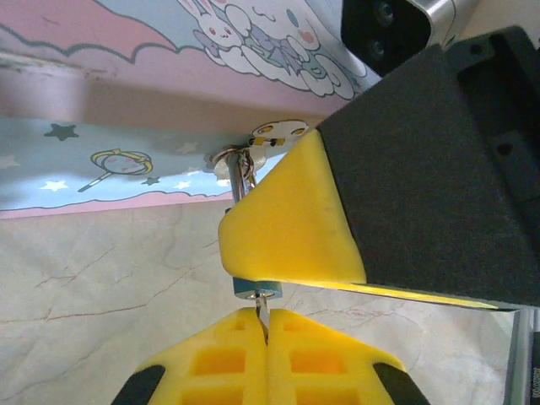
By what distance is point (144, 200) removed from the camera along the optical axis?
12.7 cm

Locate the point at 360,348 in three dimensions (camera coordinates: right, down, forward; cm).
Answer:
(2.0, 3.0, 6.9)

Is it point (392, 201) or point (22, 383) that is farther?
point (22, 383)

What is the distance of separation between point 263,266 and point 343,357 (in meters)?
0.026

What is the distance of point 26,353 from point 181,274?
0.055 m

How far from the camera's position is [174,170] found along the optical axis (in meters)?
0.106

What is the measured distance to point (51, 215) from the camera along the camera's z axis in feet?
0.365

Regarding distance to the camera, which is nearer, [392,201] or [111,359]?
[392,201]

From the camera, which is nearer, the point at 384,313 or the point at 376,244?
the point at 376,244

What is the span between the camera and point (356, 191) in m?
0.066

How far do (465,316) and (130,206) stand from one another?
0.973 ft

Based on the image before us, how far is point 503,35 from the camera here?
0.066 meters

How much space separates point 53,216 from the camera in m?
0.112

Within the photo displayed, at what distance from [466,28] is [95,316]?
0.519 ft

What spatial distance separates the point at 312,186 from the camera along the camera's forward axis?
0.230 ft

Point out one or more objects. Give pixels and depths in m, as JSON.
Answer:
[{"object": "teal padlock", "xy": [253, 288], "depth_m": 0.089}, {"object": "key", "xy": [263, 309], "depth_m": 0.089}]

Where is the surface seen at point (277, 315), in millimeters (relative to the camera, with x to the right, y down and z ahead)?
(3, 29, 85)

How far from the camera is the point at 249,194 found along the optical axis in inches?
3.25
